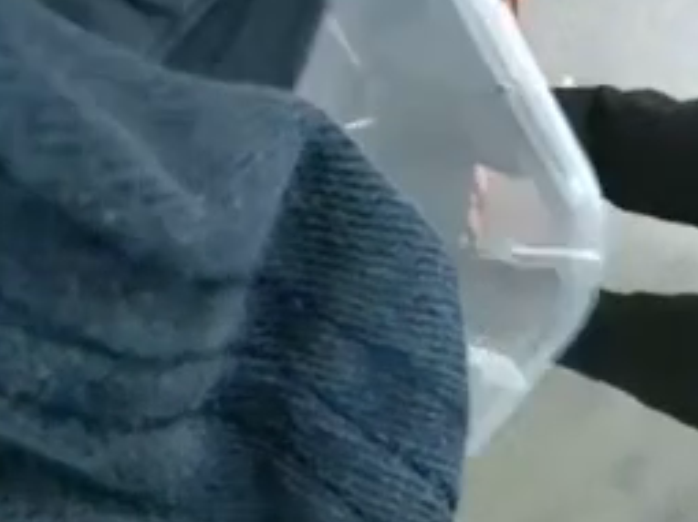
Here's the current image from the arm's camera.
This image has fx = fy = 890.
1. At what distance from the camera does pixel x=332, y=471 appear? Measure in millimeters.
Close to 83 millimeters.
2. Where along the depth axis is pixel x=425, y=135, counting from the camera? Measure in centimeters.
Its depth is about 25.7 centimeters.
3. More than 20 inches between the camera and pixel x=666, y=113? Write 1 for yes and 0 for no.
1
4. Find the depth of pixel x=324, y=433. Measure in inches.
The camera is 3.3 inches from pixel x=324, y=433.
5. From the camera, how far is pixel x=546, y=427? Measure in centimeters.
I'd say 159.9 centimeters.
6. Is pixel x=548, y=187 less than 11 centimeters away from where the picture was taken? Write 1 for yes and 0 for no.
0
